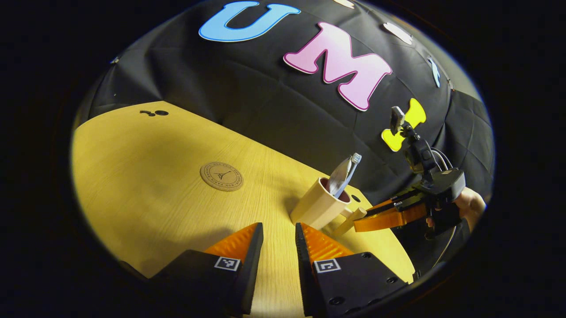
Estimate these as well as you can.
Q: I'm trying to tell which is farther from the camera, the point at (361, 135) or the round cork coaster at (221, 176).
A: point at (361, 135)
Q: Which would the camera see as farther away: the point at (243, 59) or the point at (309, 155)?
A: point at (309, 155)
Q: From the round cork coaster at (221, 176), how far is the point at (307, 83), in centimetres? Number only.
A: 39.7
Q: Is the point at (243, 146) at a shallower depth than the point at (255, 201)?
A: no
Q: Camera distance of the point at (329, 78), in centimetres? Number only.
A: 36.7
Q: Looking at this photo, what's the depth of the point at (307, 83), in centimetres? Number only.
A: 38.3
